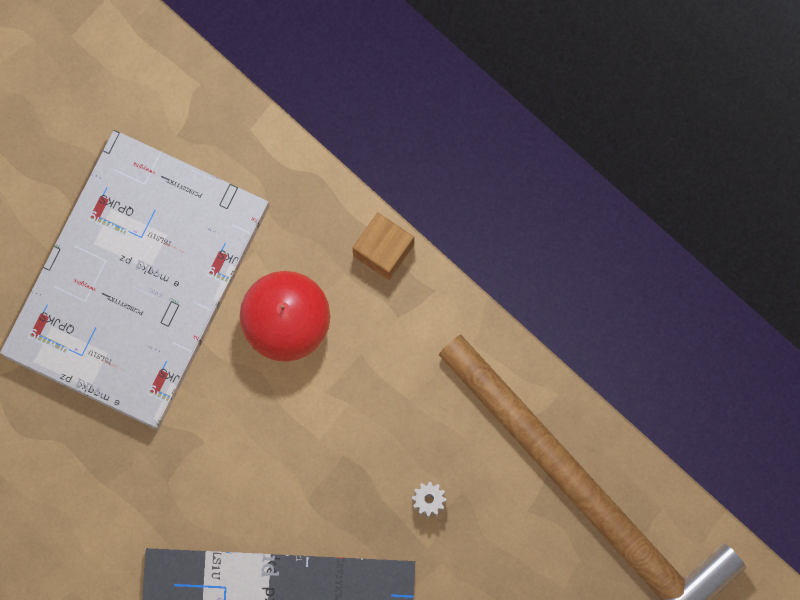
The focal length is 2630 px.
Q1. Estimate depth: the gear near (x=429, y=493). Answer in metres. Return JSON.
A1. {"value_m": 2.10}

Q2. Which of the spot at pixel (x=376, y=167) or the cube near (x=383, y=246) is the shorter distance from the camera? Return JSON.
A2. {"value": "cube near (x=383, y=246)"}

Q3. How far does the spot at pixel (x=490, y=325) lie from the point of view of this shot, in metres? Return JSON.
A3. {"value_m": 2.14}

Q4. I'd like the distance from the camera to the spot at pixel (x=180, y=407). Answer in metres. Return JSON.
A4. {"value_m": 2.13}

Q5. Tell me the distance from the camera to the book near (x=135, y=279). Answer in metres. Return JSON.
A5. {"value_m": 2.13}

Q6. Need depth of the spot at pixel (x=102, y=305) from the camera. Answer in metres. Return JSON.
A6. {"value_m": 2.13}

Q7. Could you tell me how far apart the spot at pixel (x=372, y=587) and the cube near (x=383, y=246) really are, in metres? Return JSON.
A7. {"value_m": 0.27}

